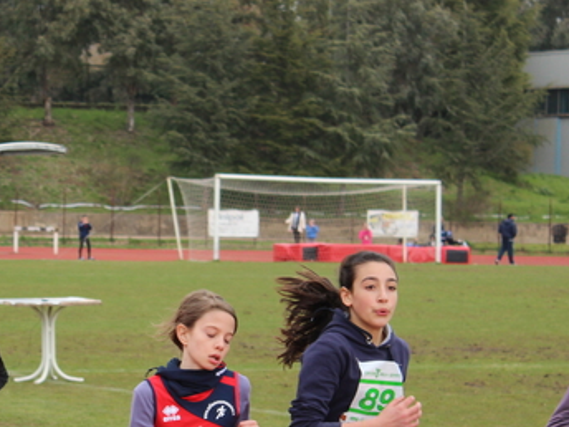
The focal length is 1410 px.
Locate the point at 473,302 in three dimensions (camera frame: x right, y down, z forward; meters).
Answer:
(4.29, 2.02, 32.41)

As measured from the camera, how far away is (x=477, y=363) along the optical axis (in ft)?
68.7

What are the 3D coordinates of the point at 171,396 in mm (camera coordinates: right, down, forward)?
(-418, 677, 5178)

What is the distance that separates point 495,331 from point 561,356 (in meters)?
3.72

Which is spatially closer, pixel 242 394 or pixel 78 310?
pixel 242 394

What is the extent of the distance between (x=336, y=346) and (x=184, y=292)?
91.6ft

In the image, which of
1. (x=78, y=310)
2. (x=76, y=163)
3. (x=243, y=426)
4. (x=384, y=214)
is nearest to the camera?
(x=243, y=426)

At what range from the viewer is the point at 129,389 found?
17.8 m

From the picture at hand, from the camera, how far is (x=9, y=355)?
2106 centimetres

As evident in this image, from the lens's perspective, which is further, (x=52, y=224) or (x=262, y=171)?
(x=262, y=171)

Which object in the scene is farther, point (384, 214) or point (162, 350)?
point (384, 214)

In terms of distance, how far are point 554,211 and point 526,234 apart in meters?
11.0

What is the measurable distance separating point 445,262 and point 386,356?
49077mm

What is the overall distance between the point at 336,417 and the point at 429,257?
5001 centimetres

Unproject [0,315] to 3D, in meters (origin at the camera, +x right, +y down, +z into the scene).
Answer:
(-5.53, 1.98, 27.08)

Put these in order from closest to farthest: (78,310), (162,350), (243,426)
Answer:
(243,426), (162,350), (78,310)

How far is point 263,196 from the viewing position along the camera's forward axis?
65.6 metres

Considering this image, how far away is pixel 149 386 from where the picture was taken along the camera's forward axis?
17.0 ft

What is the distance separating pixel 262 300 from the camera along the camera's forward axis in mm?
31315

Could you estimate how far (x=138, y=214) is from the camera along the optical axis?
6976 cm

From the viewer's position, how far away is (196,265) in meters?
46.6

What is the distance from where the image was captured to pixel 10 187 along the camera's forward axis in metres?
73.3

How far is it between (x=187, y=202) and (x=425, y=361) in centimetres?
4425
